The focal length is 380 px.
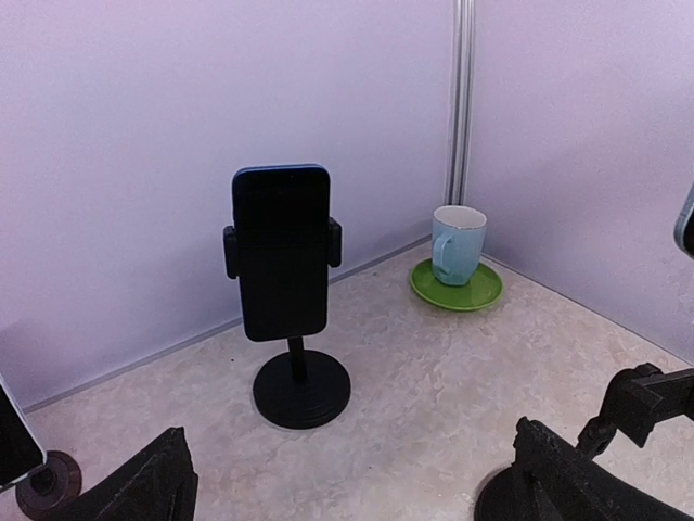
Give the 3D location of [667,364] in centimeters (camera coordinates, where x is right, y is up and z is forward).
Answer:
(46.9, -15.1, 41.1)

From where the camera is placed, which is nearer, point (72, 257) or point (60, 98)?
point (60, 98)

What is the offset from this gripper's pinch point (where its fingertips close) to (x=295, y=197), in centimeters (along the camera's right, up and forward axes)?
(-3.9, 9.6, 17.5)

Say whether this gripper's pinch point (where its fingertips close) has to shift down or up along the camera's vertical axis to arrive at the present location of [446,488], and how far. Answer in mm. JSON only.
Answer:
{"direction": "down", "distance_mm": 165}

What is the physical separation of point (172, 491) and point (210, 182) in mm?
434

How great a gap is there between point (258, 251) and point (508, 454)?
316 millimetres

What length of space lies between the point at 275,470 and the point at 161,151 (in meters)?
0.37

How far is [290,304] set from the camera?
0.31 meters

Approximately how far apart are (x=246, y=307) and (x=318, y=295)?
0.06 meters

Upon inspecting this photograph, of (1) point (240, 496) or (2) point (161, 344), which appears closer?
(1) point (240, 496)

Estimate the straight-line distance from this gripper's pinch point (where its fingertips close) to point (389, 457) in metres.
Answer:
0.29

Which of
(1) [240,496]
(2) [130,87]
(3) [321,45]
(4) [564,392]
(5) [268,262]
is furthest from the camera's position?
(3) [321,45]

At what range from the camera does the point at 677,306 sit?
467 mm

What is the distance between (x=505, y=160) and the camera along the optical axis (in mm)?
667

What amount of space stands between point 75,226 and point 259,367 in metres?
0.28

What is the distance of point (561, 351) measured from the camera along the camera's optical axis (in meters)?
0.46

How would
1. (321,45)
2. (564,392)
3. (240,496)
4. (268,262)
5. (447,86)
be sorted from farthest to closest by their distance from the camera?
1. (447,86)
2. (321,45)
3. (564,392)
4. (240,496)
5. (268,262)

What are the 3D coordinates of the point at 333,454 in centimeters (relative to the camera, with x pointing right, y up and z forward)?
(-1.5, -19.4, 35.2)

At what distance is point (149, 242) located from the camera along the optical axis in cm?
43.6

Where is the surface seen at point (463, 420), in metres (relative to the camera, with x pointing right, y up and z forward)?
(0.126, -0.174, 0.382)

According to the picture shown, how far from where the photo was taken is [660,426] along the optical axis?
0.33 meters

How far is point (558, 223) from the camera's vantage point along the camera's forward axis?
62.0 cm

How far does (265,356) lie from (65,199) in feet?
1.03

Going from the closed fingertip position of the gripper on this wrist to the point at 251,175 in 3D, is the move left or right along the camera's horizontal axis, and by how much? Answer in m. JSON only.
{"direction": "left", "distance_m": 0.068}

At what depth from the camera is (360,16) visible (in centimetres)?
49.3

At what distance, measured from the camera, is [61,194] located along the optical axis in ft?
1.12

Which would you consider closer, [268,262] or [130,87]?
[268,262]
